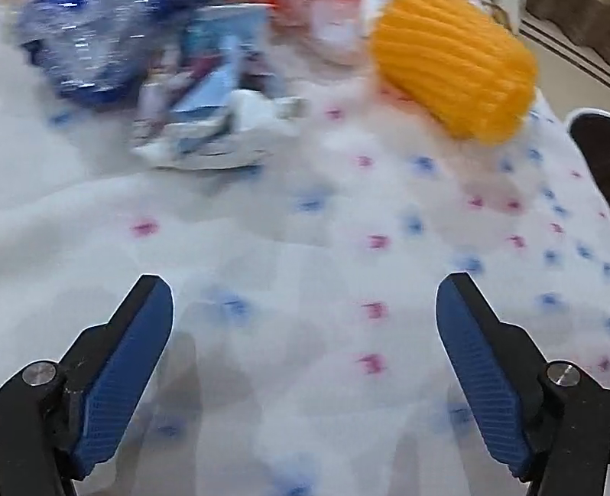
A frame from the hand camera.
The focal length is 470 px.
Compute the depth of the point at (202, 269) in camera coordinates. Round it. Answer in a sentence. By my estimate, the point at (202, 269) is 14 cm from the camera.
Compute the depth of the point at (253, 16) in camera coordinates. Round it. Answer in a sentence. By my estimate, the point at (253, 16) is 17 cm from the camera.
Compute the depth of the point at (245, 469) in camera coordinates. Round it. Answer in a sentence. By my estimate, the point at (245, 469) is 11 cm from the camera.
